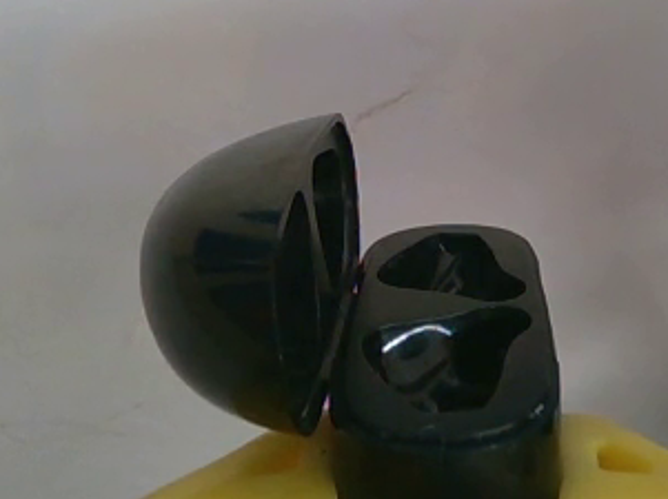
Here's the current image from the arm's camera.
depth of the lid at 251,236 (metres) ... 0.08
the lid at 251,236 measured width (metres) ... 0.02
